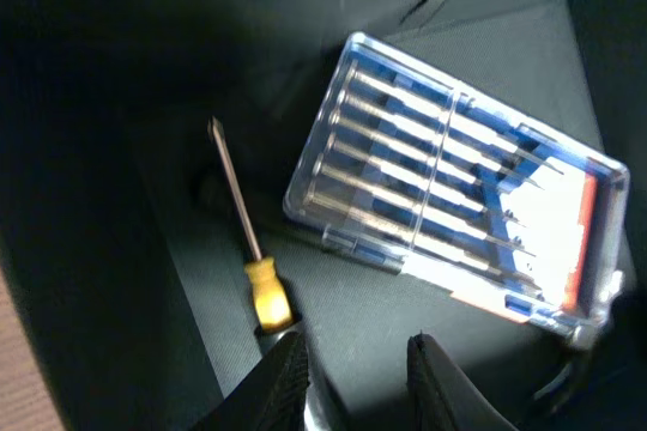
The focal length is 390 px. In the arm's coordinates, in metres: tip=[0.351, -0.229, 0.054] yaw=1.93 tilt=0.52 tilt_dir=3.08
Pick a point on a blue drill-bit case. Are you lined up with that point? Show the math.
Blue drill-bit case: pixel (445, 189)
Spot straight below the gripper: (323, 302)
Offset right in the picture ≈ 0.043 m
Offset up in the picture ≈ 0.044 m
Picture right, in the arm's axes = (cos(yaw), sin(yaw)) = (cos(1.93), sin(1.93)) = (-0.352, 0.936)
Picture up, in the arm's axes = (-sin(yaw), cos(yaw)) = (-0.936, -0.352)
Move = offset right · picture right + offset up · picture up = 0.043 · (-0.352, 0.936) + 0.044 · (-0.936, -0.352) = (-0.056, 0.025) m
New position = tip + move = (0.351, -0.229) + (-0.056, 0.025) = (0.295, -0.204) m
Length of the move = √((-0.056)² + 0.025²) = 0.061 m
Lined up (within 0.02 m)? 0.061 ≥ 0.02, so no
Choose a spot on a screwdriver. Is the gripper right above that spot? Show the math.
Screwdriver: pixel (271, 303)
Spot straight below the gripper: (323, 302)
Offset right in the picture ≈ -0.020 m
Offset up in the picture ≈ 0.003 m
Picture right, in the arm's axes = (cos(yaw), sin(yaw)) = (cos(1.93), sin(1.93)) = (-0.352, 0.936)
Picture up, in the arm's axes = (-sin(yaw), cos(yaw)) = (-0.936, -0.352)
Move = offset right · picture right + offset up · picture up = -0.020 · (-0.352, 0.936) + 0.003 · (-0.936, -0.352) = (0.004, -0.020) m
New position = tip + move = (0.351, -0.229) + (0.004, -0.020) = (0.355, -0.249) m
Length of the move = √(0.004² + (-0.020)²) = 0.02040 m
Lined up (within 0.02 m)? 0.02040 ≥ 0.02, so no
